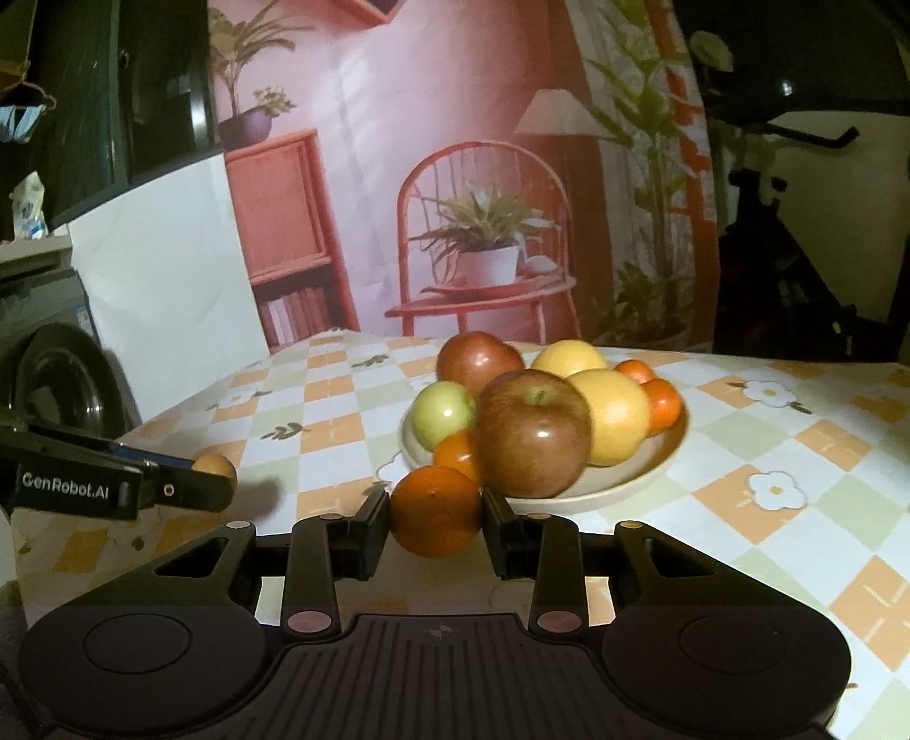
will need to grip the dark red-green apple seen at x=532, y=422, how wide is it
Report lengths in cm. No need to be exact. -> Close to 6 cm.
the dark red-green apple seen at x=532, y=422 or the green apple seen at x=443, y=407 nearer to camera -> I'd say the dark red-green apple.
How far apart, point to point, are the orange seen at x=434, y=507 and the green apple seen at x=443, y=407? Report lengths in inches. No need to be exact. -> It's about 6 in.
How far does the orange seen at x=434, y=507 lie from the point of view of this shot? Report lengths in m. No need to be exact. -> The depth is 0.13 m.
